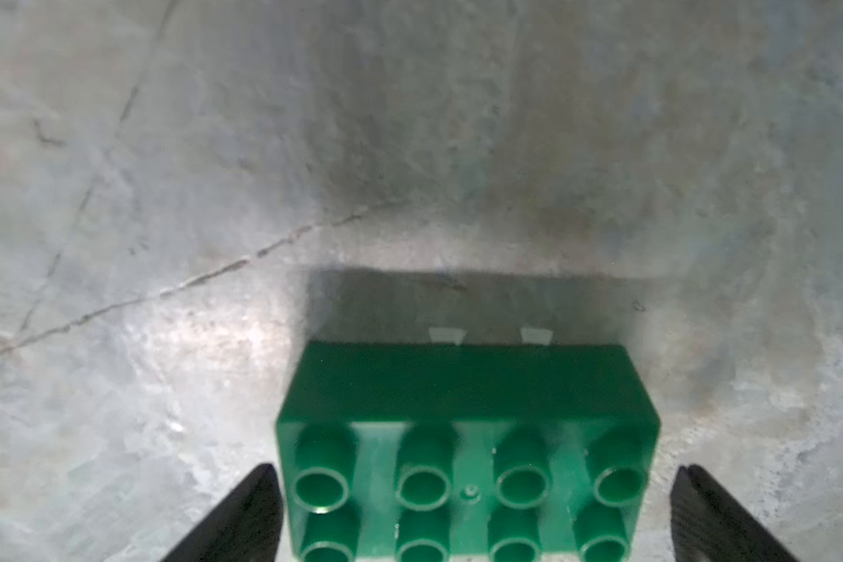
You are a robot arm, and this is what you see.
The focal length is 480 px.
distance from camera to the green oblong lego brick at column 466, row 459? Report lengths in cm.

~8.2 centimetres.

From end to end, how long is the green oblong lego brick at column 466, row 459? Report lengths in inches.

~2.4 inches.

